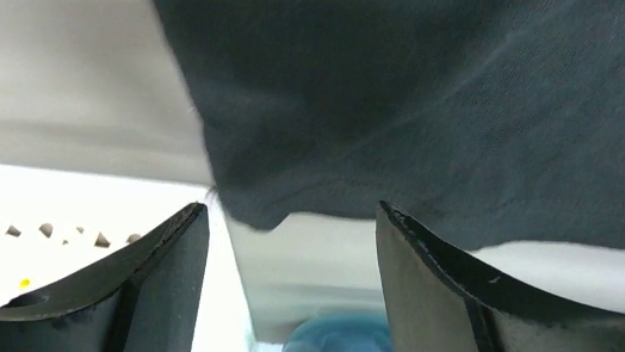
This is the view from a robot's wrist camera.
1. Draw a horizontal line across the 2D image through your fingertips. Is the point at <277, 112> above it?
yes
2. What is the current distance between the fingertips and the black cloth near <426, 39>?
6.8 cm
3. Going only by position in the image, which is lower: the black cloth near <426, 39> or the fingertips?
the fingertips
